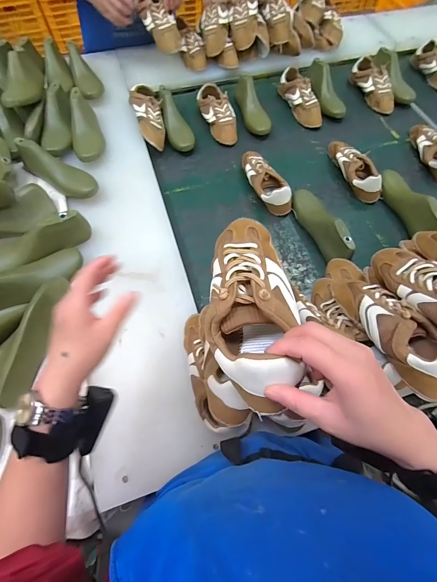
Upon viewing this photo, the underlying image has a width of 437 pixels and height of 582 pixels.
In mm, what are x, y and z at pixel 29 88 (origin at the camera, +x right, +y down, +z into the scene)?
(-497, -533, 753)

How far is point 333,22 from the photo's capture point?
3.297 ft

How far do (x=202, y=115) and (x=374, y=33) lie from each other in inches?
30.15

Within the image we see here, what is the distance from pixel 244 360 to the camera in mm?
244

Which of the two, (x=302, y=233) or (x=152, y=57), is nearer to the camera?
(x=302, y=233)

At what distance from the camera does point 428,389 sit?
37.7 cm

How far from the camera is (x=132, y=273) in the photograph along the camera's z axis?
0.633 m

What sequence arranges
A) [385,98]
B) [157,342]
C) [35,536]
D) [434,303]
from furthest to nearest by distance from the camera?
[385,98]
[157,342]
[434,303]
[35,536]

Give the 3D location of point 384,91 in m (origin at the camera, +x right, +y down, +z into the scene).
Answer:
(0.553, -0.666, 0.952)

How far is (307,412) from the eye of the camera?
22.8 centimetres

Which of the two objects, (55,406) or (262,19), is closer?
(55,406)

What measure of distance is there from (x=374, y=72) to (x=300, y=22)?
305 mm

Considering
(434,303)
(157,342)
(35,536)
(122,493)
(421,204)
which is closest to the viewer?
(35,536)

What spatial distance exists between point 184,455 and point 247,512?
33.5 centimetres

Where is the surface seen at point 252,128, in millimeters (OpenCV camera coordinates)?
(104, -502, 883)

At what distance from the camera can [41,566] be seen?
0.232 m

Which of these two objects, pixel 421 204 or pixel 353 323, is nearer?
pixel 353 323

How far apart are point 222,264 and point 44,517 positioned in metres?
0.297

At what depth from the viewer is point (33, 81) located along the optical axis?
76.8 centimetres

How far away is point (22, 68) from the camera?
0.747 metres

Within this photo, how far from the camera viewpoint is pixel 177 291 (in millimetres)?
590

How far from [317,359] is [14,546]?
1.008 ft

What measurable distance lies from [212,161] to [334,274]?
50.6cm
